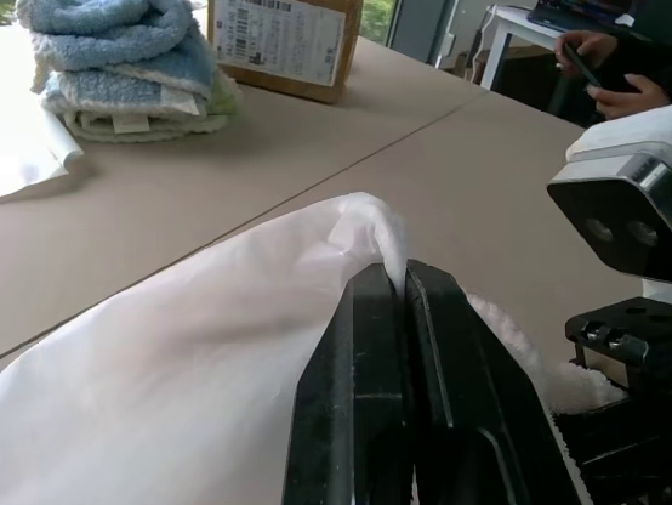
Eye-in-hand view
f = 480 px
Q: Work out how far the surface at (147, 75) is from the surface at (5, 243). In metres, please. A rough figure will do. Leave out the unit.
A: 0.15
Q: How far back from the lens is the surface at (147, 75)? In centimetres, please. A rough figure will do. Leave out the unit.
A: 34
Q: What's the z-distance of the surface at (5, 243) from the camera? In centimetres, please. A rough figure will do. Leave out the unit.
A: 26
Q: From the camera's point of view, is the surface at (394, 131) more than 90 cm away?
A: Nope.
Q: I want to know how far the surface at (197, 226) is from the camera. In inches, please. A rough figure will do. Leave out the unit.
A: 12
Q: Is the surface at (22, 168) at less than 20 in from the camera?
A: Yep.
